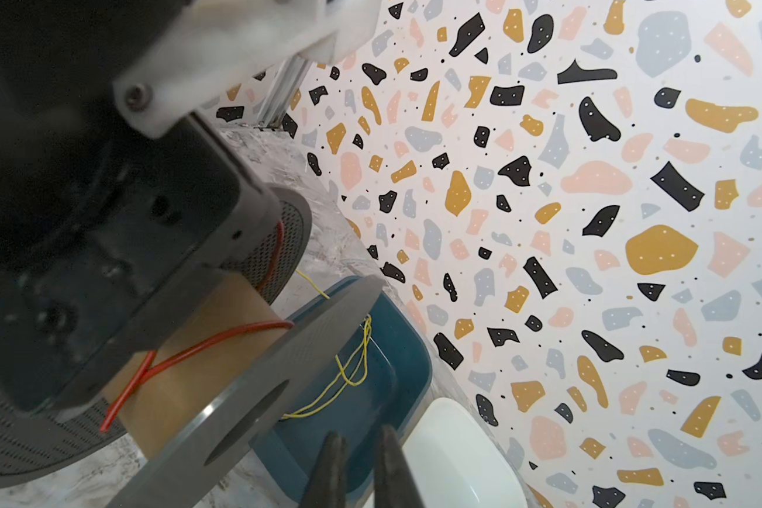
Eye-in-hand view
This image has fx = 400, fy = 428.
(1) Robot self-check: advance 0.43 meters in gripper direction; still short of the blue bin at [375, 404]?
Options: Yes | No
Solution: No
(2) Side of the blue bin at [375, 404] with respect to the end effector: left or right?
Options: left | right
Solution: right
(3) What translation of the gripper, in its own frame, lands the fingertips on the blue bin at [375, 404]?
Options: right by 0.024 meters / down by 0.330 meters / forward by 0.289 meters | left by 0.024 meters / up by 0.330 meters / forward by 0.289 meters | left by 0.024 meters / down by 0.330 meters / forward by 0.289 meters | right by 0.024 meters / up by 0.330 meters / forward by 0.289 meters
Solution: right by 0.024 meters / down by 0.330 meters / forward by 0.289 meters
